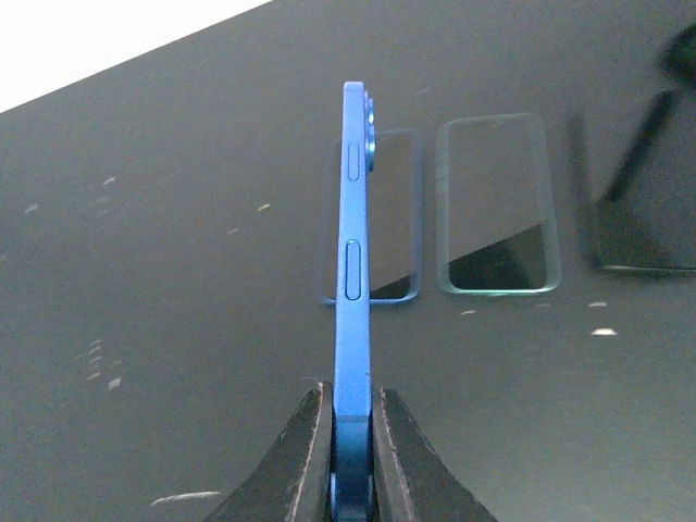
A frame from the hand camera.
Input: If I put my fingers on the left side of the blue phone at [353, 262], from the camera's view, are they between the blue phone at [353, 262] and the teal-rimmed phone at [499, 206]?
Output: No
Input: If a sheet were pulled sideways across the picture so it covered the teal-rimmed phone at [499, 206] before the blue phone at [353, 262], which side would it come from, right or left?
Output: Right
